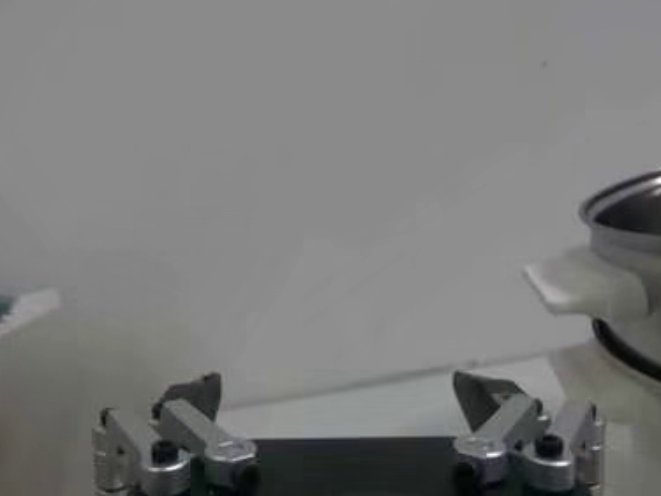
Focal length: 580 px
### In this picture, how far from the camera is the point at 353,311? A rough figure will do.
About 28 in.

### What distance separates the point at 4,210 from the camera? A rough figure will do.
About 29 in.

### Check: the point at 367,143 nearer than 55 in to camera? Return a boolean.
True

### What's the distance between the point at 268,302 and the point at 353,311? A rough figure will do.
About 4 in.

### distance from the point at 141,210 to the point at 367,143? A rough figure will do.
About 11 in.

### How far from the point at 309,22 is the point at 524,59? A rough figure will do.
About 9 in.

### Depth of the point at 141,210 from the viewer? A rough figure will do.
About 28 in.

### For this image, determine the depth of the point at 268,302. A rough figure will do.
About 28 in.

